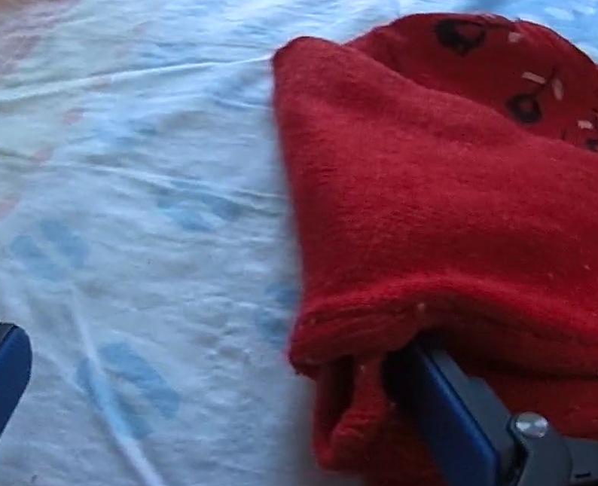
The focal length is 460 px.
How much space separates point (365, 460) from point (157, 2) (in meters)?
0.29

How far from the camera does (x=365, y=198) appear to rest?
0.13m

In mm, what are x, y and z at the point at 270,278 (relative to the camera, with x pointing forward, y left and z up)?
(141, 9, -11)

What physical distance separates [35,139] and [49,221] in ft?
0.17

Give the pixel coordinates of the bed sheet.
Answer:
[38, 153]

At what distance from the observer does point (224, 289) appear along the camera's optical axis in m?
0.14

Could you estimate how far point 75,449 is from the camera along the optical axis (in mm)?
99

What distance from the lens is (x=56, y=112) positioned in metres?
0.18

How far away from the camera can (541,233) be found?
0.12 meters

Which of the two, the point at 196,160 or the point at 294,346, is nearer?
the point at 294,346

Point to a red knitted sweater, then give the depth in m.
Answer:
[543, 212], 0.131 m

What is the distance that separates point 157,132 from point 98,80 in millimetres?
58

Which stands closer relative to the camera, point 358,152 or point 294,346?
point 294,346

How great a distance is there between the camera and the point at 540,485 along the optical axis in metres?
0.06

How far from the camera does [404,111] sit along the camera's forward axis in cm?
16.7

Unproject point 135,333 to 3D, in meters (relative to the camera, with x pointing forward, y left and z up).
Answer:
(0.123, 0.045, -0.026)

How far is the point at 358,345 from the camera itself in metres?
0.10

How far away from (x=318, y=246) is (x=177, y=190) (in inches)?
2.51
